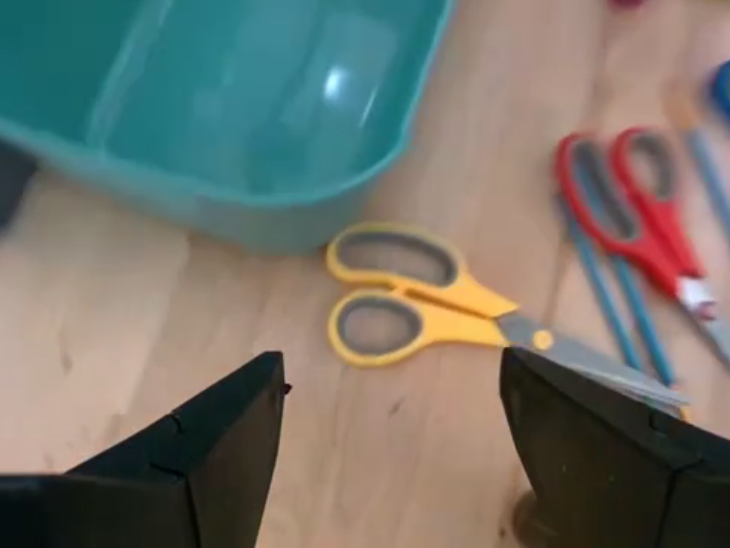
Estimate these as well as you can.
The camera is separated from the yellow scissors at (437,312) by 25 centimeters.
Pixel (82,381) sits 23 centimeters from the camera.
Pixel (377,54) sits 28 centimeters from the camera.
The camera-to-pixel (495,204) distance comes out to 27 centimeters.
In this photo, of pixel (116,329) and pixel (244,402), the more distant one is pixel (116,329).
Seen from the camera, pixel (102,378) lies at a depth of 23 centimeters.
